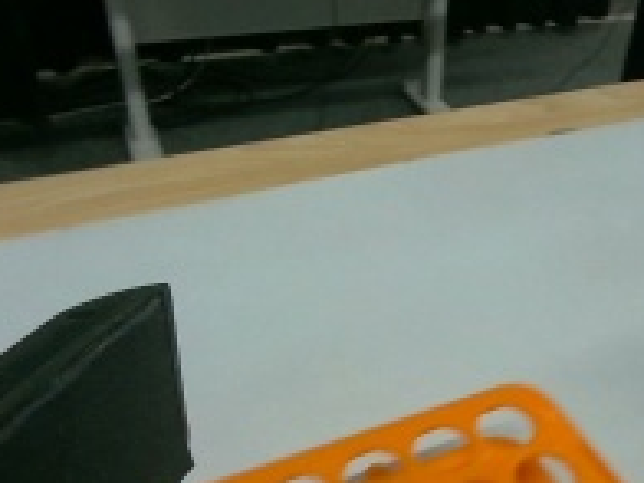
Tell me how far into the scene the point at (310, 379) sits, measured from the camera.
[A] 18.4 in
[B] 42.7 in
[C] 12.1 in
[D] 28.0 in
[C]

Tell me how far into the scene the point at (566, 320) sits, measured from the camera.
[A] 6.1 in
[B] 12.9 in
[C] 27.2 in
[B]

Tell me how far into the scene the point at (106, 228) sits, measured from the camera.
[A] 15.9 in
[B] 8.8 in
[A]

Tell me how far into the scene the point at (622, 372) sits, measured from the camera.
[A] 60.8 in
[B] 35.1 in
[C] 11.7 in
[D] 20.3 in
[C]

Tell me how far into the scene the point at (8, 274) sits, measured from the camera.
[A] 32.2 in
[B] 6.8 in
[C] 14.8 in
[C]

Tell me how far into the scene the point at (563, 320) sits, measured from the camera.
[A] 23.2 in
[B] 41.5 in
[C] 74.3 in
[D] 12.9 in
[D]

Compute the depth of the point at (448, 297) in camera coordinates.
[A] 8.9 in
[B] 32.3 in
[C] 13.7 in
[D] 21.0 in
[C]

